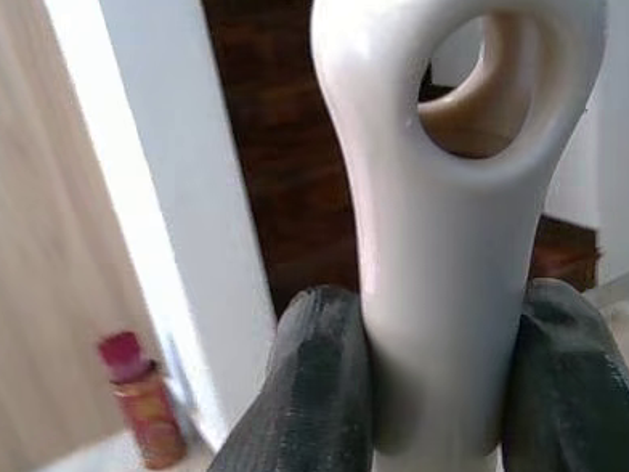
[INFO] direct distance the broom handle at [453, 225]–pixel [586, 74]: 0.02 meters.
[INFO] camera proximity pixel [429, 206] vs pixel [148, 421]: Pixel [429, 206].
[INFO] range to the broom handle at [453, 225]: 0.07 meters.
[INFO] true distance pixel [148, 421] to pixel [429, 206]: 1.26 meters.
